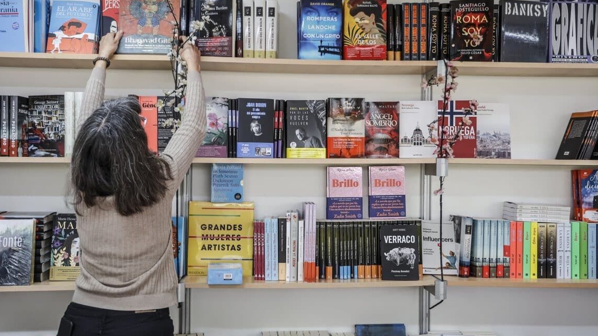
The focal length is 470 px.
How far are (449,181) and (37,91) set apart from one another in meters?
2.07

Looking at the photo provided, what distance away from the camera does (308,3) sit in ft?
7.07

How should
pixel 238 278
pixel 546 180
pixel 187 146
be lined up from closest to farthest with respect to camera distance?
pixel 187 146
pixel 238 278
pixel 546 180

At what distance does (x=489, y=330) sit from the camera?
7.97 ft

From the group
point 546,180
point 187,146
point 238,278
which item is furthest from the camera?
point 546,180

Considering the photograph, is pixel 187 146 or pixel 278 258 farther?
pixel 278 258

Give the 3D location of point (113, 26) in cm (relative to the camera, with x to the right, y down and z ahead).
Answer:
(-83, -63, 210)

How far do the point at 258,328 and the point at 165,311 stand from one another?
0.92m

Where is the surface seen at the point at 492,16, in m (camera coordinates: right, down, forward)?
(0.89, -0.70, 2.17)

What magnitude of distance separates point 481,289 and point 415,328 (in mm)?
397

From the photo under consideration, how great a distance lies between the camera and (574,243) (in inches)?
88.1

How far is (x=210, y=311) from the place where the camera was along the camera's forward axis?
2324 mm

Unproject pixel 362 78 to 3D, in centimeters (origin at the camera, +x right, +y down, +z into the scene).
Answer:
(32, -45, 236)

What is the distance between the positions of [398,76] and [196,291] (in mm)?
1463

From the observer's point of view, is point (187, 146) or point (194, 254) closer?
point (187, 146)

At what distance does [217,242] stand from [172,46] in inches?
35.7

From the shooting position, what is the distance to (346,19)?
217cm

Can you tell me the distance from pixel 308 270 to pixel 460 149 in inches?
36.5

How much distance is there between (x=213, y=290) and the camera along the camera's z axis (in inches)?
91.5

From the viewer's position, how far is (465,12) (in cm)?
216

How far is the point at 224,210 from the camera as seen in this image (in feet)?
7.29

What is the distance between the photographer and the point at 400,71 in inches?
89.9
